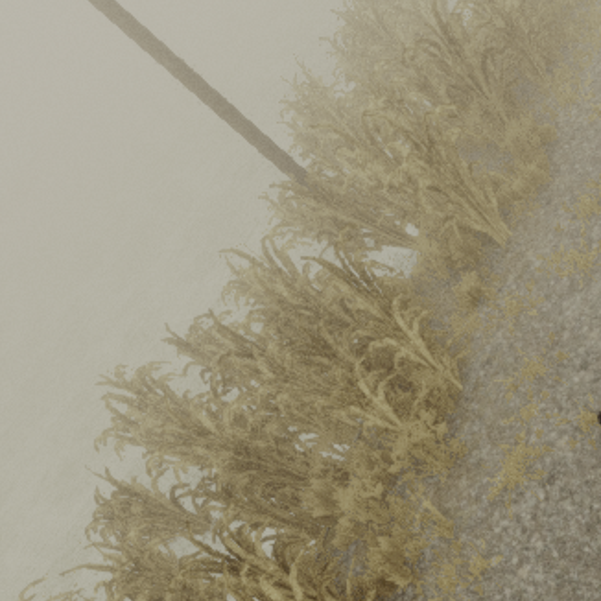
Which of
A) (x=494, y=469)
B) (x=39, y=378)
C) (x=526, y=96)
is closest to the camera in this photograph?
(x=494, y=469)

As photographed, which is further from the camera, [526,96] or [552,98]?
[526,96]

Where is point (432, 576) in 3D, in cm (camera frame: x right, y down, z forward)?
(106, 218, 456)

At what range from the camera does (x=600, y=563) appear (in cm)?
362

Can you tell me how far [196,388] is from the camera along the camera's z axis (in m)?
10.9

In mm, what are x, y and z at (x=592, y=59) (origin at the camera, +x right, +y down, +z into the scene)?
(3766, -3107, 7016)

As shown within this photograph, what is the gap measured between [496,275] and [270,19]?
2778cm

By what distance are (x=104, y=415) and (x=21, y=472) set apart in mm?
3304

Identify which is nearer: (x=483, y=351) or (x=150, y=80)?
(x=483, y=351)

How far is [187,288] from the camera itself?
47.3ft

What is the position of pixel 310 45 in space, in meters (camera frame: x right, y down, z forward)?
(0.49, -8.54, 19.93)

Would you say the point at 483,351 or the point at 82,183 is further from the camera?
the point at 82,183

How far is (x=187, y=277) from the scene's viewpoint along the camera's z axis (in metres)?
14.9

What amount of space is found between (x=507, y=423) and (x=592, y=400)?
77 centimetres

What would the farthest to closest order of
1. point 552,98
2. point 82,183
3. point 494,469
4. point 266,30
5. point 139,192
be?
point 82,183, point 266,30, point 139,192, point 552,98, point 494,469

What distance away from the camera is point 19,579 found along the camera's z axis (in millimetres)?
11560

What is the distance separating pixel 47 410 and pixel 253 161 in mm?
8441
